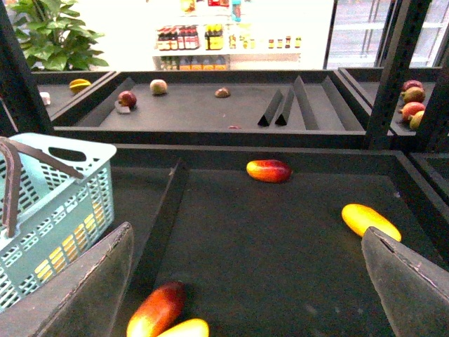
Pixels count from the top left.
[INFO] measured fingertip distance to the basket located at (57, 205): 43.8 centimetres
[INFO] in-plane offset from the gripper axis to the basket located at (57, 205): left 27.5 centimetres; down 19.7 centimetres
